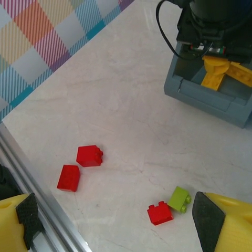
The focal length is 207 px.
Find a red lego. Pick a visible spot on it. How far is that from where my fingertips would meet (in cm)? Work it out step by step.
Where the fingertips would meet: at (114, 204), depth ≈ 9.3 cm
Red lego: at (160, 213), depth ≈ 29.8 cm
Forward = object depth - fingertip depth = 29.8 - 9.3 = 20.5 cm
Right of the fingertips ≈ 7.0 cm
Down from the fingertips ≈ 9.1 cm
Straight-line distance = sqrt(forward^2 + right^2 + down^2) = sqrt(20.5^2 + 7.0^2 + 9.1^2) = 23.5 cm
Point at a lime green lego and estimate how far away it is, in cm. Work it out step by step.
Position in the image: (179, 198)
Edges: (175, 210), (185, 189)
Span in the image = sqrt((185 - 175)^2 + (210 - 189)^2) = 23 px
Actual span ≈ 3.3 cm
Distance = focal length * actual span / span in the image = 207 * 3.3 / 23 = 29.7 cm
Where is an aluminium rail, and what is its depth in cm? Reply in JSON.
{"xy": [25, 168], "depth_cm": 47.2}
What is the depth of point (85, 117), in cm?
49.1
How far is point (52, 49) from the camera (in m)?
0.663
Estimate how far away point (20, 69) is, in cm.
62.4
